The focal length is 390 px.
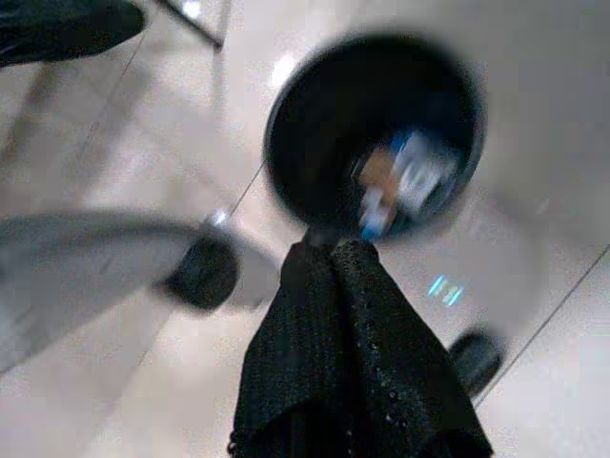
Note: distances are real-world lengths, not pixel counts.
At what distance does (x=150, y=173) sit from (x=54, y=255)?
71.1 cm

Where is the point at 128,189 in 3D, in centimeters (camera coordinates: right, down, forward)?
(-42.8, -8.1, 92.2)

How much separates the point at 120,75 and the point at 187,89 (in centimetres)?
25.0

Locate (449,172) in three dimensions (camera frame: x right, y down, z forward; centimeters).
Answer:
(20.8, -7.3, 55.5)

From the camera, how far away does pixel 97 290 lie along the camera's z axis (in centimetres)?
25.8

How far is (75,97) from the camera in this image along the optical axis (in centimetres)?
106.9

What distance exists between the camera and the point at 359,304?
67 mm

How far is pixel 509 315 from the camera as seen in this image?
55.1cm

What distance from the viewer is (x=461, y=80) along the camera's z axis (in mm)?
411

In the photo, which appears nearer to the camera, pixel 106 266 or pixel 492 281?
pixel 106 266

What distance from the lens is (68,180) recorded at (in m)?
1.05

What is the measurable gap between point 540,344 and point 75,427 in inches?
41.24

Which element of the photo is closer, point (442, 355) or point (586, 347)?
point (442, 355)

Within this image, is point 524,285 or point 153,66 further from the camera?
point 153,66

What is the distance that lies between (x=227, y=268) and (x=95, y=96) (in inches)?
35.20

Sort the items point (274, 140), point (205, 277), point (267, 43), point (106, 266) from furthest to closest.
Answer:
point (267, 43)
point (274, 140)
point (205, 277)
point (106, 266)

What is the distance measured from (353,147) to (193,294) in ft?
1.22

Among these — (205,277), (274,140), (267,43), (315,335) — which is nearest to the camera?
(315,335)

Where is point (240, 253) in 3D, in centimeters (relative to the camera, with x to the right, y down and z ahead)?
(-6.5, 3.0, 38.2)

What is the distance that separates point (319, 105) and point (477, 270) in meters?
0.34

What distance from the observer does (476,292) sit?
0.57m

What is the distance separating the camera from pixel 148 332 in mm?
841

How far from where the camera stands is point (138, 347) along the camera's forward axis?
85.3cm
